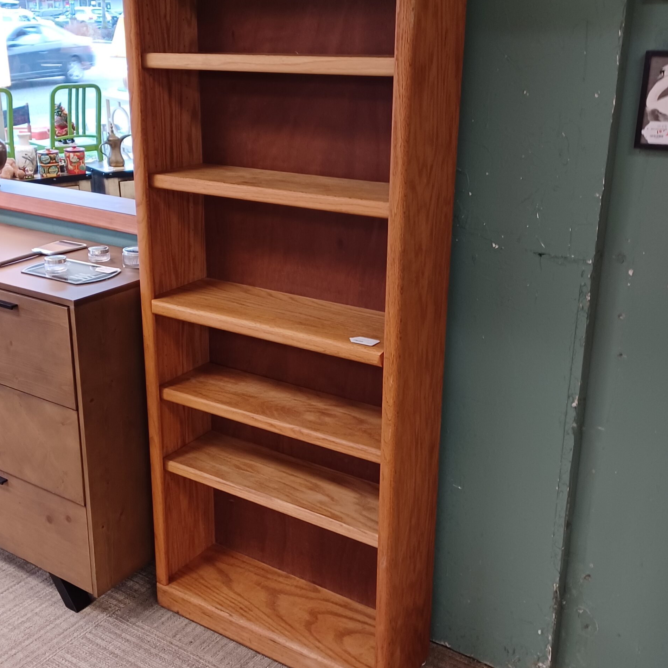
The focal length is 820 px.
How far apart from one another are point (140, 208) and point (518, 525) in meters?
1.12

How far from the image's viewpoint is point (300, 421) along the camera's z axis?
1.83 metres

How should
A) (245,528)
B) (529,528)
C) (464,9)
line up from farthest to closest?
(245,528) > (529,528) > (464,9)

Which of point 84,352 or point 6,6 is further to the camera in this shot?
point 6,6

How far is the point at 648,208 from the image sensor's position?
158 cm

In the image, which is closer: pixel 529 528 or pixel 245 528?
pixel 529 528

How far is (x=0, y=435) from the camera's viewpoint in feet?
6.92

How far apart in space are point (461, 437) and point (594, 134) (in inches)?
28.6

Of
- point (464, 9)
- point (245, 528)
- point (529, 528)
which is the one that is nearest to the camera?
point (464, 9)

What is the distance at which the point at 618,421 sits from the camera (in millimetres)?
1723

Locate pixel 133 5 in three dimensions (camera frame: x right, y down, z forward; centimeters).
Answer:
(-42, -69, 169)

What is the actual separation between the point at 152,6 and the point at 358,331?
2.74ft

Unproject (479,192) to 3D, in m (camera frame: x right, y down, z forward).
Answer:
(0.30, -0.29, 1.71)

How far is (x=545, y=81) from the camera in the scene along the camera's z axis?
1.58 metres

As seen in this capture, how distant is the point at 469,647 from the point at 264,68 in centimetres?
144

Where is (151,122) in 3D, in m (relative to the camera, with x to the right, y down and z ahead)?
(-0.41, -0.47, 1.81)

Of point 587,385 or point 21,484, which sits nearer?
point 587,385

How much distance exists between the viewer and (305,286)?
1937 millimetres

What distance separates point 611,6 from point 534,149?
11.3 inches

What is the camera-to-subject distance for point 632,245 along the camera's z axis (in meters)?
1.61

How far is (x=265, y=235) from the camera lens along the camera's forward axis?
6.43ft

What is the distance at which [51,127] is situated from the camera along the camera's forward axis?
2.36 metres

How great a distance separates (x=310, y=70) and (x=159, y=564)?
1.34m
